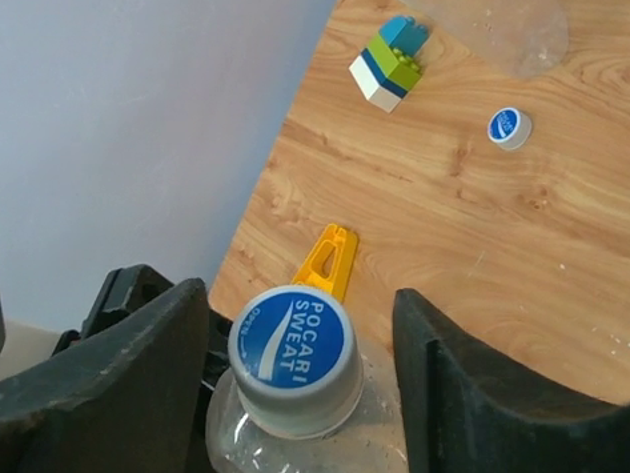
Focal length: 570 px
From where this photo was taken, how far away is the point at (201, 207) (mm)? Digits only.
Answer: 759
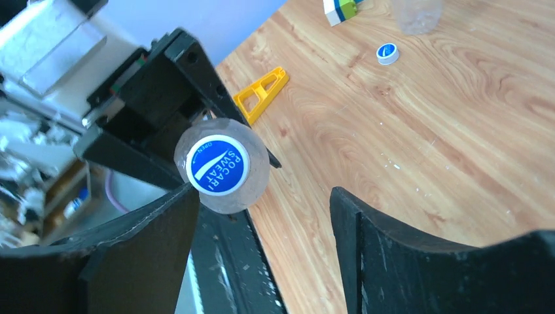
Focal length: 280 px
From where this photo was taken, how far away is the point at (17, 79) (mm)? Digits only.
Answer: 116
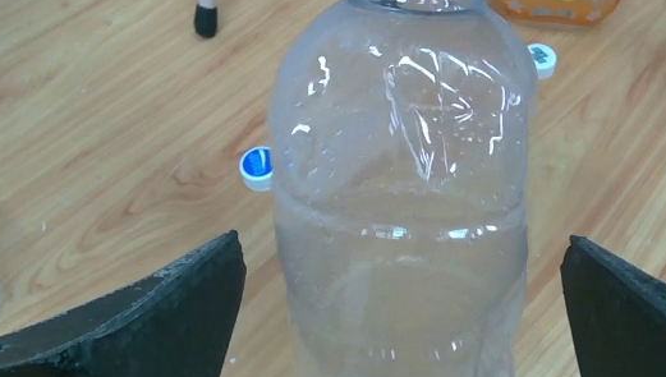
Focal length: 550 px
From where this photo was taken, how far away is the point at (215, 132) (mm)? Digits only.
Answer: 444
